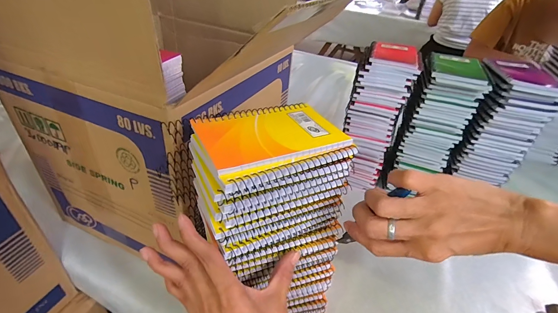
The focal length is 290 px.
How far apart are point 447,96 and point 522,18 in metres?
1.193

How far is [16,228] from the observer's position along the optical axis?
0.366 metres

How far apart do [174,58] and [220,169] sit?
0.249 m

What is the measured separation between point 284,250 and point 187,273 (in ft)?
0.313

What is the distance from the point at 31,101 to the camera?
0.338 meters

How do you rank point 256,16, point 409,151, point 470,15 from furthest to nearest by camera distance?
point 470,15 > point 409,151 > point 256,16

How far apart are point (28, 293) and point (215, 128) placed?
39.6 centimetres

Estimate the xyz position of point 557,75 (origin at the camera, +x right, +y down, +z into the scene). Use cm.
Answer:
(68.0, -19.8, 70.6)

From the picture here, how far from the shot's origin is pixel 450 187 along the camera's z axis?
0.236 meters

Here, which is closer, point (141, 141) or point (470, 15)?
point (141, 141)

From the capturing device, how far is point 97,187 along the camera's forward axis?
1.263ft

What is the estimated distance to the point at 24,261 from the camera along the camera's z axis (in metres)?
0.393

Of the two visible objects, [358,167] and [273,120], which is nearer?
[273,120]

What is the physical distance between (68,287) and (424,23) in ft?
8.741

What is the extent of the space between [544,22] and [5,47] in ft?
5.570

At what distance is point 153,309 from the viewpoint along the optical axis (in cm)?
39.7

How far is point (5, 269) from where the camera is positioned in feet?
1.214

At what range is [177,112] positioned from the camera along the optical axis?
26.6 centimetres

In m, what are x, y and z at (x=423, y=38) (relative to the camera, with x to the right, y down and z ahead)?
(1.177, -0.965, 2.358)

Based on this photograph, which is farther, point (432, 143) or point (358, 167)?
point (358, 167)

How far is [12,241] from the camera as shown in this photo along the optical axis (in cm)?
36.6

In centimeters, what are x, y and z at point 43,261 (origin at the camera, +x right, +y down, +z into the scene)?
(-34.2, 15.2, 42.0)

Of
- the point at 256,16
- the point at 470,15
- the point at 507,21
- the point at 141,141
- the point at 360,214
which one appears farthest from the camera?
the point at 470,15
